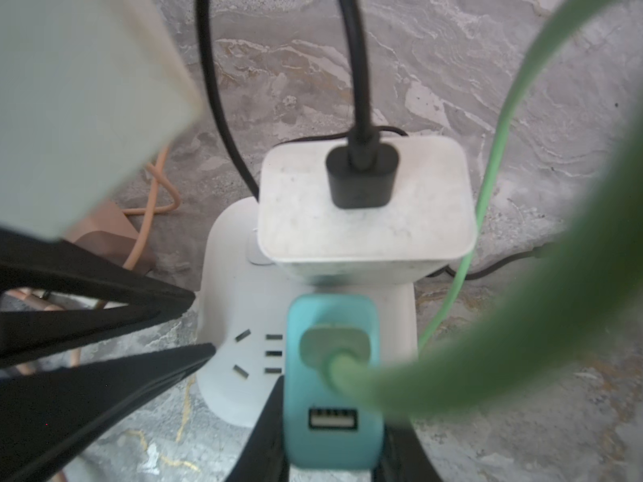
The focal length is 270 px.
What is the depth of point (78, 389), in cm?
6.4
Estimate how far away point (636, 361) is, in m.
0.130
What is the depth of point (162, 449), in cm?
13.9
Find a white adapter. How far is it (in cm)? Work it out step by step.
Location: (388, 245)
Edge pixels: (258, 217), (473, 206)
Span in the image = sqrt((473 - 258)^2 + (217 - 206)^2) = 215 px
Actual span: about 5.2 cm
Distance from the camera = focal length * actual span / span in the image = 270 * 5.2 / 215 = 6.5 cm
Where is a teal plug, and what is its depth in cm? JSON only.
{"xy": [332, 432], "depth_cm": 6.5}
